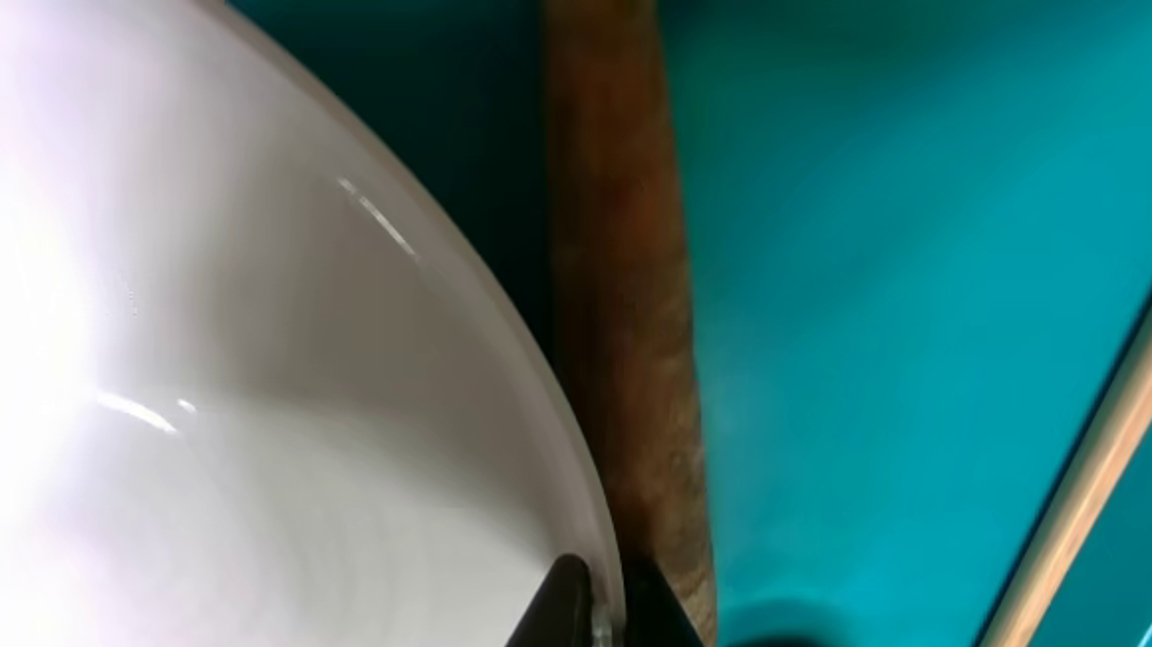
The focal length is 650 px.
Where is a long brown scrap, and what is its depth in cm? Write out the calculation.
Position in the image: (622, 298)
Endpoints: (556, 332), (692, 321)
Size in pixels = √((692 - 556)² + (332 - 321)²) = 136 px
Physical size ≈ 2.0 cm
Distance = focal length · physical size / size in pixels = 650 · 2.0 / 136 = 9.6 cm
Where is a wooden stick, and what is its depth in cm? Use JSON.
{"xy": [1111, 437], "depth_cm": 11.5}
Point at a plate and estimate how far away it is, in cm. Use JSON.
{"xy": [231, 397], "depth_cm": 9.7}
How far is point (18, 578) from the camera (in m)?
0.11
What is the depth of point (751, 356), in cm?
10.6
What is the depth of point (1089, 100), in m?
0.09
